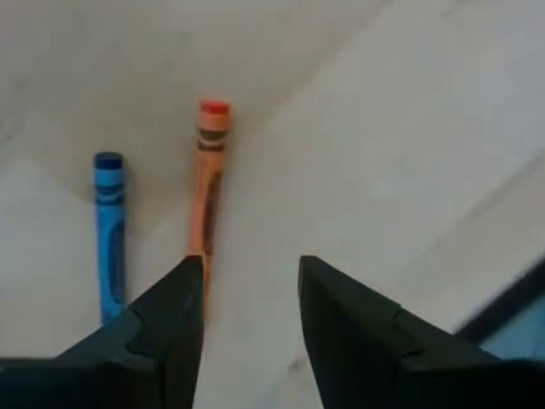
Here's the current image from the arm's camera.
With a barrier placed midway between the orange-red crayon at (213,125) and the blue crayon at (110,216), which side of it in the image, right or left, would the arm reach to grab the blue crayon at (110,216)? Left.
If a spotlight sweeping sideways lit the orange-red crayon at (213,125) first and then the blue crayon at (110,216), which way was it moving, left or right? Left.
